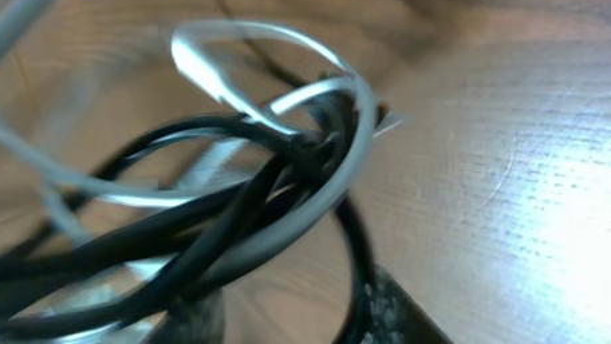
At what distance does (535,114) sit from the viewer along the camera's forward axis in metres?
0.165

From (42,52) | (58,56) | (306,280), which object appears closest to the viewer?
(306,280)

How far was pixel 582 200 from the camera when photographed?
166 mm

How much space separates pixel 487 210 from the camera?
0.196 meters

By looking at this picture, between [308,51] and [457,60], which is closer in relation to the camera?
[457,60]

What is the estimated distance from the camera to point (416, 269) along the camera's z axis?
0.791ft

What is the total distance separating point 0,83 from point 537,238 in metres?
0.840

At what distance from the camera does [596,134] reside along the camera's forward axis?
0.154 m

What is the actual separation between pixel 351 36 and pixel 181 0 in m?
0.154

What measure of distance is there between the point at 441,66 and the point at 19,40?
736mm

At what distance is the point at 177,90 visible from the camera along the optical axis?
0.353 metres

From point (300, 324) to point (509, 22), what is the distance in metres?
0.278

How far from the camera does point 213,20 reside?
28.2cm

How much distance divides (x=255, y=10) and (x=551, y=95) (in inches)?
6.42

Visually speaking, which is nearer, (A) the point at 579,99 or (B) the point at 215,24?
(A) the point at 579,99

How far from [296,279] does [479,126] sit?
7.74 inches

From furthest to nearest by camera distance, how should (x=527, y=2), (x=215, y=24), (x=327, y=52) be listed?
(x=215, y=24)
(x=327, y=52)
(x=527, y=2)

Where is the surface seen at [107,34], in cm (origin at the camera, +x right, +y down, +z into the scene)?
(-19.5, -13.6, 41.1)

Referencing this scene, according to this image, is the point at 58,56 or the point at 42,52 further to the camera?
the point at 42,52

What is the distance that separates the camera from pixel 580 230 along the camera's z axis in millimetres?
171

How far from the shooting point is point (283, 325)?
14.95 inches

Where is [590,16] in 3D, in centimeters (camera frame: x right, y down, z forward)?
(9.1, -5.0, 14.2)

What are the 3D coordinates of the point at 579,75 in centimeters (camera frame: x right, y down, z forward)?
(9.3, -3.3, 15.0)
